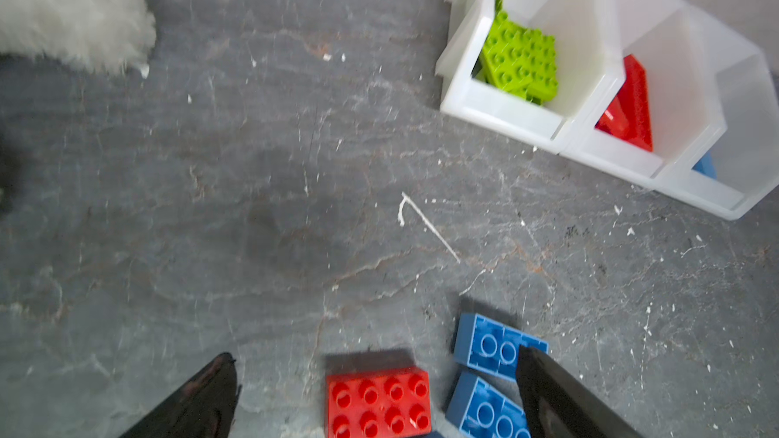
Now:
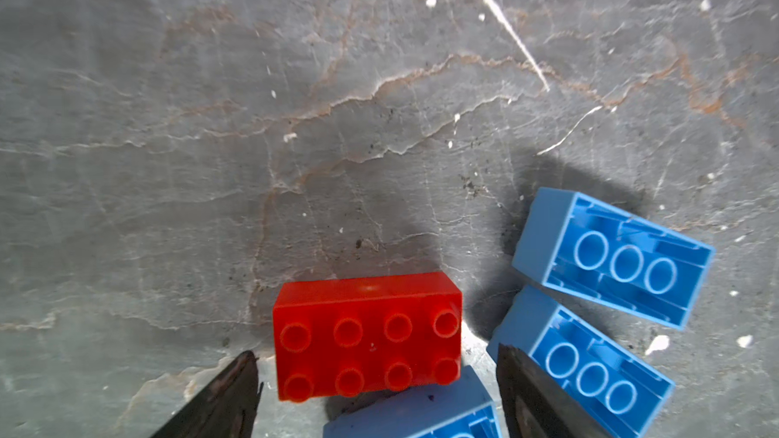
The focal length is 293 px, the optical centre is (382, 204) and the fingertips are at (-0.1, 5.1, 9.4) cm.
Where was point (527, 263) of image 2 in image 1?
[459, 356]
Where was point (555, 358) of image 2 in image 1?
[481, 413]
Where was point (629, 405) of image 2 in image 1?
out of view
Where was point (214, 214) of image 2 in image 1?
[291, 332]
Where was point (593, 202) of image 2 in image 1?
[484, 319]
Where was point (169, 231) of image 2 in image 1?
[265, 343]
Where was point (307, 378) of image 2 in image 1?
[348, 428]
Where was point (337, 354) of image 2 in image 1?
[365, 411]
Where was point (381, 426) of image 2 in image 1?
out of view
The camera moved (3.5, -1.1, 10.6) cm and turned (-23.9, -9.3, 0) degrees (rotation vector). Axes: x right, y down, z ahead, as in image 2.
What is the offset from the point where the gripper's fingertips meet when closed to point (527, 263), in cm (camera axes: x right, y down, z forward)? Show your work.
Same point in image 1: (459, 356)
Lens distortion: small, but non-square pixels can throw off triangulation
Depth ≈ 10.9 cm
Right of the camera ≈ 5.4 cm
Down from the camera ≈ 2.0 cm
Offset = (right, down, depth) − fingertips = (5.4, 2.0, 10.9) − (-0.1, 5.1, 9.4) = (5.5, -3.1, 1.5) cm
Between the fingers? no
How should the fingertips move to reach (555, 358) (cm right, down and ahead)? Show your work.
Same point in image 1: (481, 413)
Lens distortion: small, but non-square pixels can throw off triangulation
Depth ≈ 11.2 cm
Right of the camera ≈ 6.6 cm
Down from the camera ≈ 5.5 cm
Offset = (right, down, depth) − fingertips = (6.6, 5.5, 11.2) − (-0.1, 5.1, 9.4) = (6.7, 0.4, 1.8) cm
Between the fingers? no
